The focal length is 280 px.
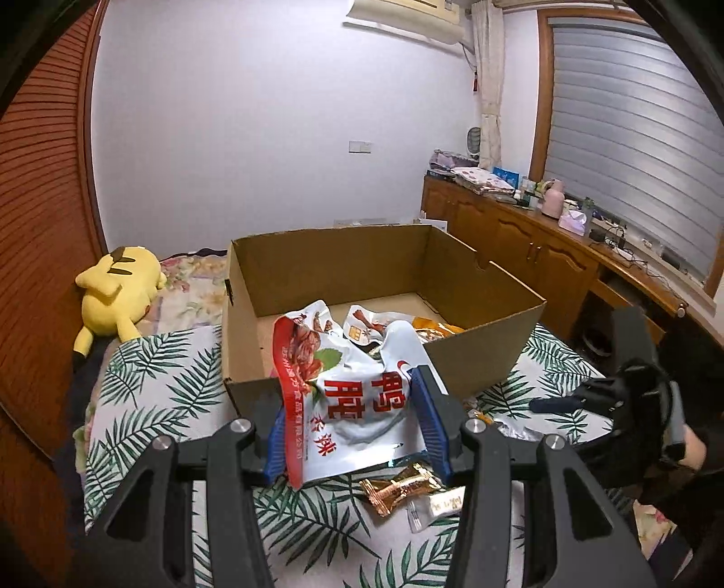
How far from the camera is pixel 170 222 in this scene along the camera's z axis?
1.543 meters

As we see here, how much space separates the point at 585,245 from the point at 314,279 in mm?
1338

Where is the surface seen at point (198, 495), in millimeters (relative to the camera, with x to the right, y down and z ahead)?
(-142, 172, 167)

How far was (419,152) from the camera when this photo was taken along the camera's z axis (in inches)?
77.69

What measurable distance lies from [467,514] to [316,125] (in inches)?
79.02

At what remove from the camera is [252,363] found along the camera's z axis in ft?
0.791

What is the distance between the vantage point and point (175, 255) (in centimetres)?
107.8

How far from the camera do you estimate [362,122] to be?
169.5cm

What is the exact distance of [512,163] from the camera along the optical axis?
5.433 feet

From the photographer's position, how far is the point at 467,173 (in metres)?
1.661

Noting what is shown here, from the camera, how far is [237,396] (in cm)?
15.1

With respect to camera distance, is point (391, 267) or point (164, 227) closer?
point (391, 267)

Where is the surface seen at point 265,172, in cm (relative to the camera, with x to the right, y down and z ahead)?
(-63.9, -86.5, 165.5)

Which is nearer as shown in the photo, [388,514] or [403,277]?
[388,514]

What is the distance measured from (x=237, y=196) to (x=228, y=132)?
463mm

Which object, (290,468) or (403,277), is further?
(403,277)

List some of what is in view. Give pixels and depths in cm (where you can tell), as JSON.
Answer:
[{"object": "brown slatted wardrobe door", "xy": [41, 226]}, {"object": "orange packet", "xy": [435, 328], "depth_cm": 36.7}, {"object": "small clear sachet", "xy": [441, 505]}, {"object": "wooden cabinet", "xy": [521, 244], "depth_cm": 137.8}, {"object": "yellow plush toy", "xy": [120, 294]}, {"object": "white snack packet", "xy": [362, 328], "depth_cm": 35.9}]

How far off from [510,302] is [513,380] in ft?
0.354
